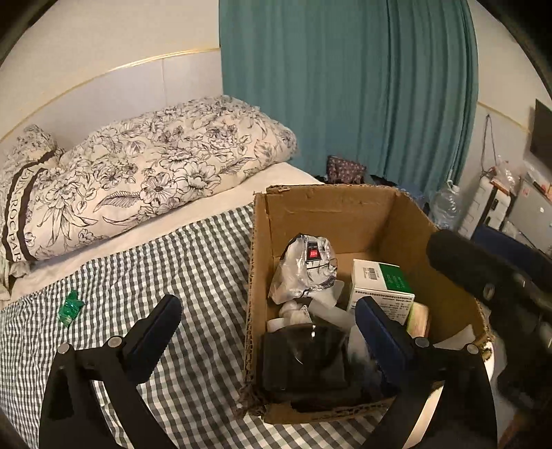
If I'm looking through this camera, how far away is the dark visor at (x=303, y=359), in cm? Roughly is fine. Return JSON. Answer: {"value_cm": 13}
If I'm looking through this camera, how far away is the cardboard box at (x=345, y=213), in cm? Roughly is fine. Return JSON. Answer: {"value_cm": 32}
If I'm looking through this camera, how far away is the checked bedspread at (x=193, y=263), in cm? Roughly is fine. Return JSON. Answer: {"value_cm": 39}
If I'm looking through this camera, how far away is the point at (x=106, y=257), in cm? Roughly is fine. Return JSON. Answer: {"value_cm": 40}
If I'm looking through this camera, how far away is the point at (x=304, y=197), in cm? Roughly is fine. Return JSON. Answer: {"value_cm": 30}
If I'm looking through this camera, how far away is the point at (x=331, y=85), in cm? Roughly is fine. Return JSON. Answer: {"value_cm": 130}
